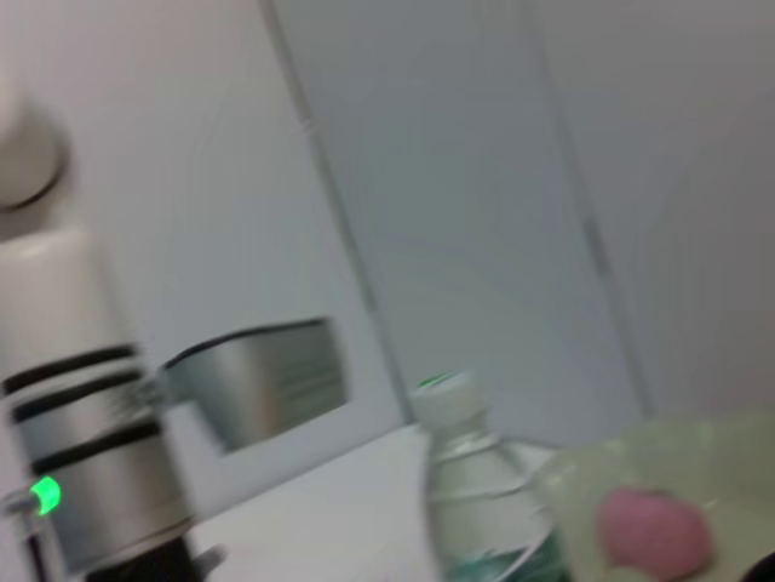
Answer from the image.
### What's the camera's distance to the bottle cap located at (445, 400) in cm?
32.4

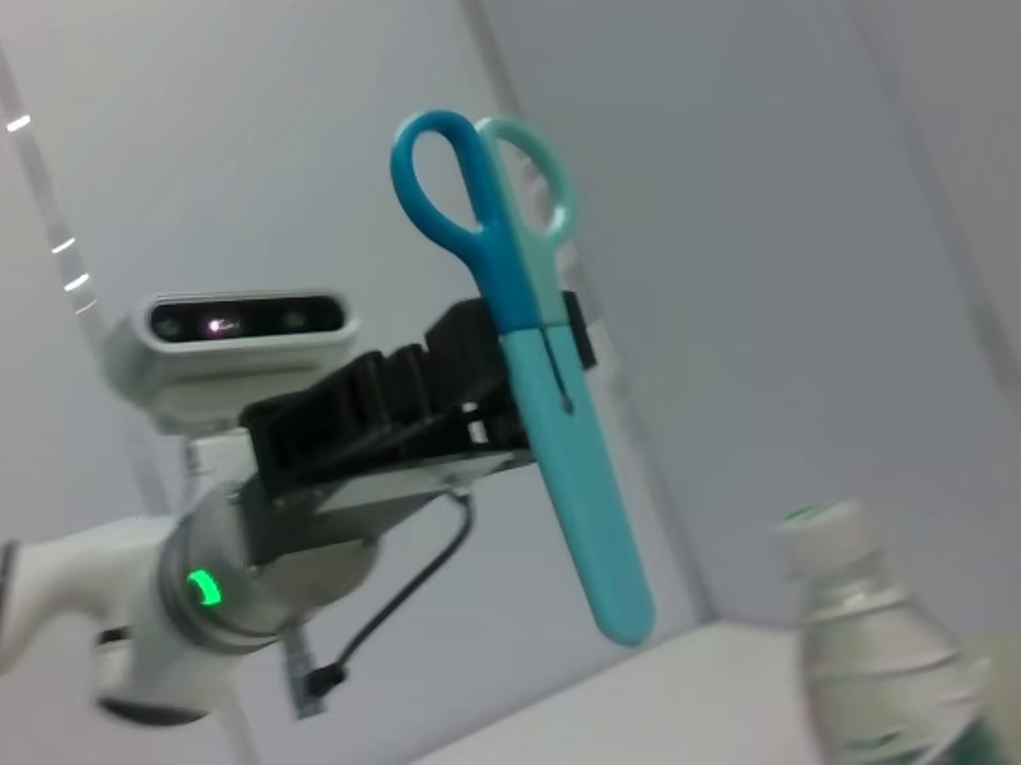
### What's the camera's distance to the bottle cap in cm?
39.4

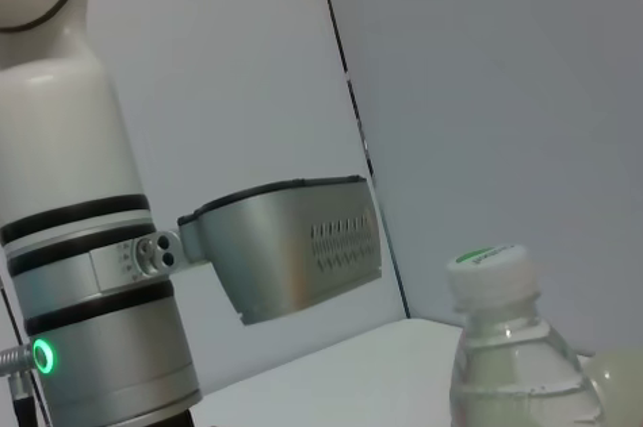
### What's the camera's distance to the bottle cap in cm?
31.0

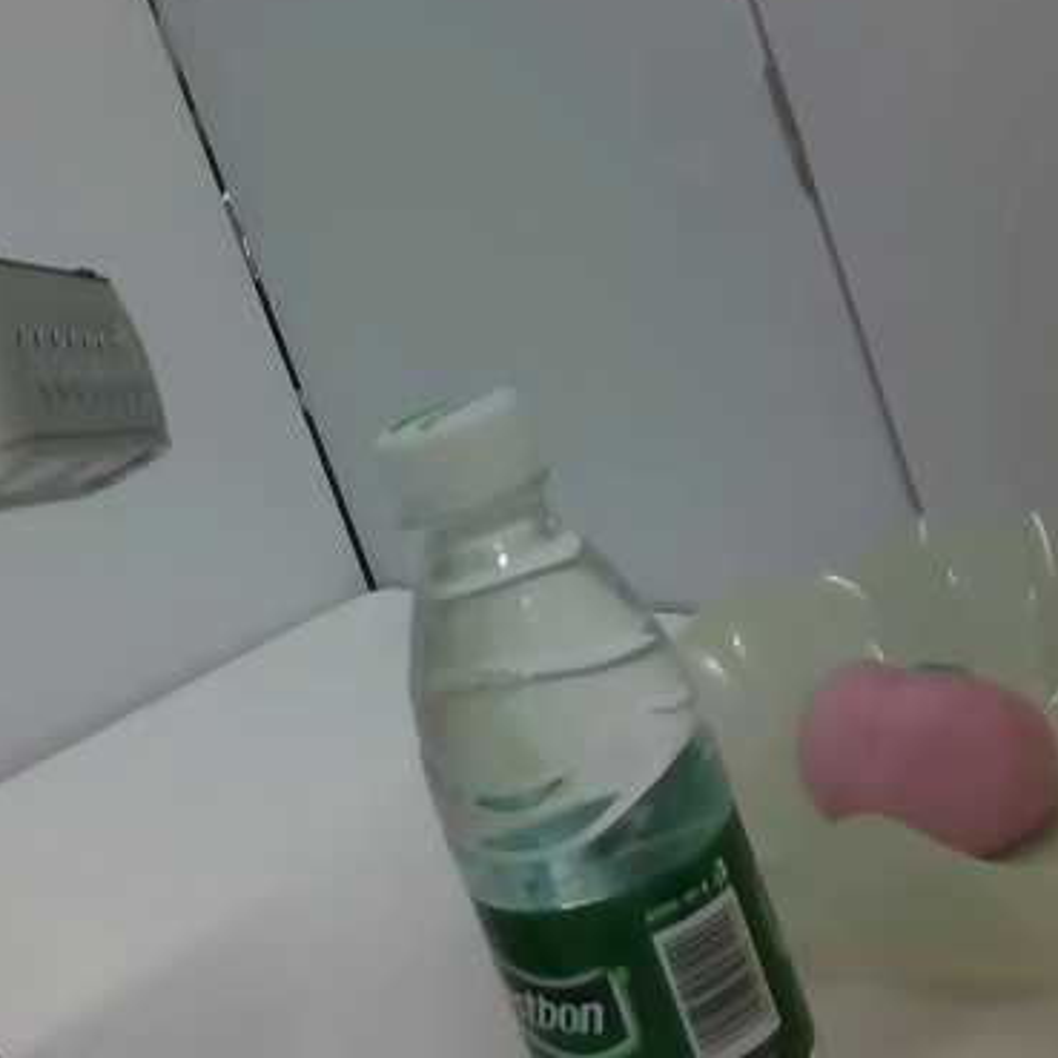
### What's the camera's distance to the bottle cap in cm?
34.4

